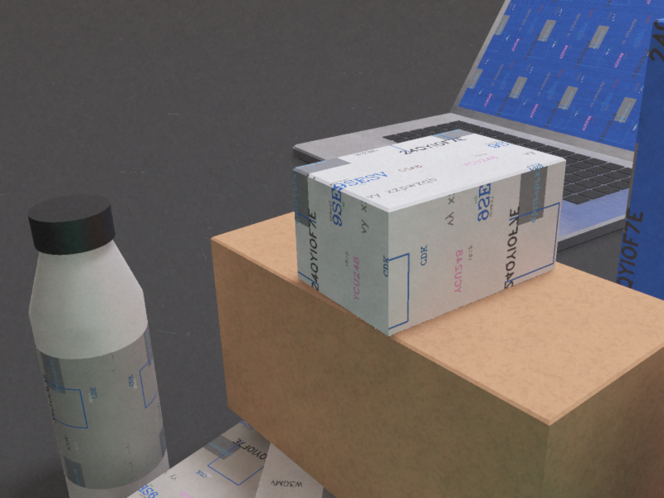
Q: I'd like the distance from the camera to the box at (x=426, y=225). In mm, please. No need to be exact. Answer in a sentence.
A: Looking through the camera, the box at (x=426, y=225) is about 216 millimeters away.
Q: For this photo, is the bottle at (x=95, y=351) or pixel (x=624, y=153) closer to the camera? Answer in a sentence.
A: Between the bottle at (x=95, y=351) and pixel (x=624, y=153), the lens is nearest to the bottle at (x=95, y=351).
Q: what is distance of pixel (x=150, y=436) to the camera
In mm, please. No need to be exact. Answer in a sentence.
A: Looking through the camera, pixel (x=150, y=436) is about 311 millimeters away.
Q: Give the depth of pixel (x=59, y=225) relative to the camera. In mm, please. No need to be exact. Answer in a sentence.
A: Pixel (x=59, y=225) is at a depth of 266 millimeters.
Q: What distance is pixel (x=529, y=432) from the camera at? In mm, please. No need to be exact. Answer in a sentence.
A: The range from the camera to pixel (x=529, y=432) is 189 millimeters.
